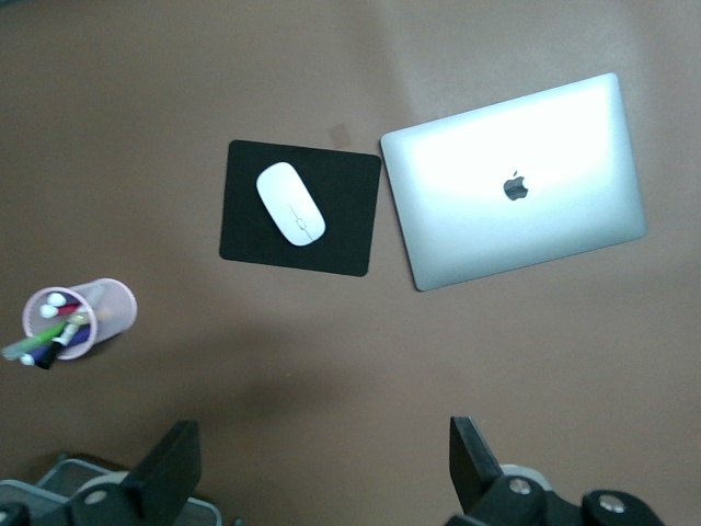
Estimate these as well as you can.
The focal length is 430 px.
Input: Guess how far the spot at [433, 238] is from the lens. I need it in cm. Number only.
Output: 55.9
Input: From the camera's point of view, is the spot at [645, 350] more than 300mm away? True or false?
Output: true
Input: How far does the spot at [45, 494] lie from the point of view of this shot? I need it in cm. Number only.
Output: 54.2
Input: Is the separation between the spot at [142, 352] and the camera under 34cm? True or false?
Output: false
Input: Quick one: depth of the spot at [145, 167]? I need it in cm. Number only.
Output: 58.1
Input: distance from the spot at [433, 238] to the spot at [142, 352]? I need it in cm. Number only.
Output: 44.5
